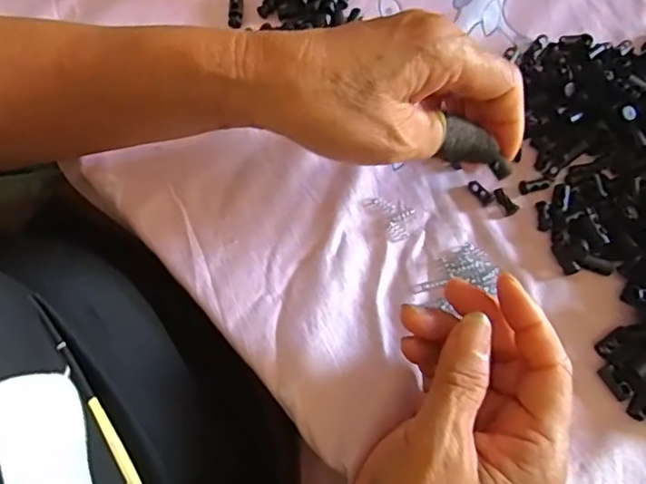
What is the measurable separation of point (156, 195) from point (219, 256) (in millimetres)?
52

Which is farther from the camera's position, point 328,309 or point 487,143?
point 328,309

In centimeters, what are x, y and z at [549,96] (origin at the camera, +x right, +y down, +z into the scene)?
(13.5, -8.7, 34.6)

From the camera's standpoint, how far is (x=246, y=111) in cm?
25.7

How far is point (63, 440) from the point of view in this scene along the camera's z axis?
0.229 meters

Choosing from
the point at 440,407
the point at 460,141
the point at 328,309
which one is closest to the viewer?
the point at 440,407

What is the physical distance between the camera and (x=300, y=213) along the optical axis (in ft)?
1.099

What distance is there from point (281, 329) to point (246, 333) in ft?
0.062

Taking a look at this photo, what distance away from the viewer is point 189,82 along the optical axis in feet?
0.823

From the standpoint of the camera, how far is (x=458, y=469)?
224 mm

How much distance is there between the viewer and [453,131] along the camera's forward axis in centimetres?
27.3

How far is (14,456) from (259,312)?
13.5cm

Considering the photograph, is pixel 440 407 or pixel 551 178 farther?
pixel 551 178

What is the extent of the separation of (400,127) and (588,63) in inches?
6.80

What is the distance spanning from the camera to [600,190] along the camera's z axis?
32.8 cm

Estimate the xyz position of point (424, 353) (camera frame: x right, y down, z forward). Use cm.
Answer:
(4.7, 5.2, 27.2)

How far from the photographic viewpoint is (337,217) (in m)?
0.332

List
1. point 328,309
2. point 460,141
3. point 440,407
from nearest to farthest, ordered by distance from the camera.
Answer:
point 440,407, point 460,141, point 328,309

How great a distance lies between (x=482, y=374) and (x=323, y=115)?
0.128m

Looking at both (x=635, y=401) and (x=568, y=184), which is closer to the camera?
(x=635, y=401)

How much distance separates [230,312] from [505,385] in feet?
0.475

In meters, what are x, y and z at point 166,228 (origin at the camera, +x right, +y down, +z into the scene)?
(-0.089, -0.007, 0.330)

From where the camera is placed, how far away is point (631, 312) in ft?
1.021
